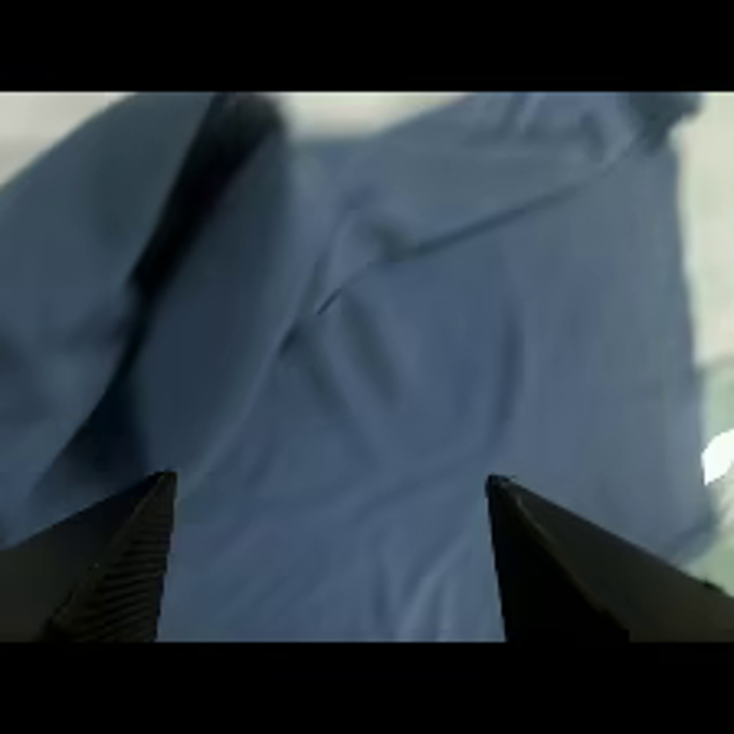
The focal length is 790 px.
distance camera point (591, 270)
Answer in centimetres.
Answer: 48.8
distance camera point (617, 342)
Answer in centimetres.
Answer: 51.8
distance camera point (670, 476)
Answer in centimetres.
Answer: 58.0
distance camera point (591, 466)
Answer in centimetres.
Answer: 51.2
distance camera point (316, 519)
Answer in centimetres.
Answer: 36.8
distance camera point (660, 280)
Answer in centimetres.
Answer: 54.7
